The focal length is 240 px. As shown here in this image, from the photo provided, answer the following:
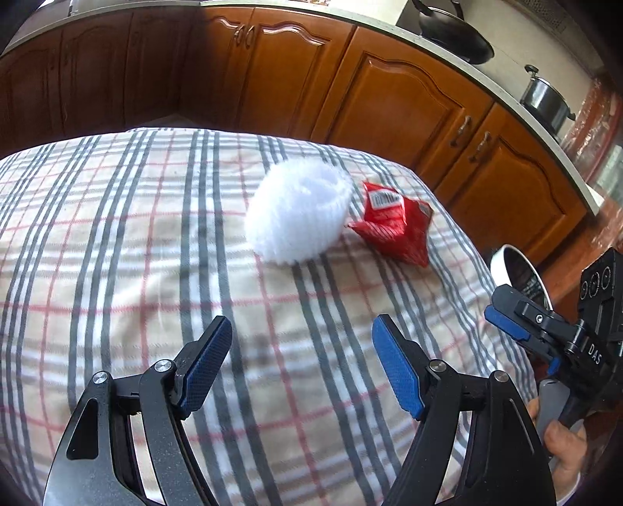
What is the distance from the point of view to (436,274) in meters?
0.224

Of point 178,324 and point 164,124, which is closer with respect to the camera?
point 178,324

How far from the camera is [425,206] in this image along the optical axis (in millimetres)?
195

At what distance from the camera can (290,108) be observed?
759 mm

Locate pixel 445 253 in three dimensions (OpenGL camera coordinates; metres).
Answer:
(0.174, 0.003, -0.251)

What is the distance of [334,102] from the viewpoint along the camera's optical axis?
0.661 metres

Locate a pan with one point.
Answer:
[453, 37]

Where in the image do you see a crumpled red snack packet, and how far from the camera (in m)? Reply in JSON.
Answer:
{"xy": [393, 225], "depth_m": 0.189}

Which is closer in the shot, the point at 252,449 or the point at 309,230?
the point at 252,449

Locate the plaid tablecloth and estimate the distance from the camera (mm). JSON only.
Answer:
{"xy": [136, 241], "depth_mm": 141}

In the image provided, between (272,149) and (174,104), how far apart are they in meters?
1.250

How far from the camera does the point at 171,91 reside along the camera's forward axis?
93.5 cm

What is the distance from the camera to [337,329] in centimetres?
15.4

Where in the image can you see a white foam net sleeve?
[297, 212]

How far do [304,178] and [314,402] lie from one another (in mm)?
139

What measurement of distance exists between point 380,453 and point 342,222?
15.8cm

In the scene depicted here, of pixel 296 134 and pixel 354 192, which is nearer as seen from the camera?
pixel 354 192

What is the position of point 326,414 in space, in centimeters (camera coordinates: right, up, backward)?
(1.5, -9.1, -11.7)

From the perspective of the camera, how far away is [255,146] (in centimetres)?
25.2

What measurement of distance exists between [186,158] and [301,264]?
16.0 cm

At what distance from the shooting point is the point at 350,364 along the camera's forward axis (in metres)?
0.141
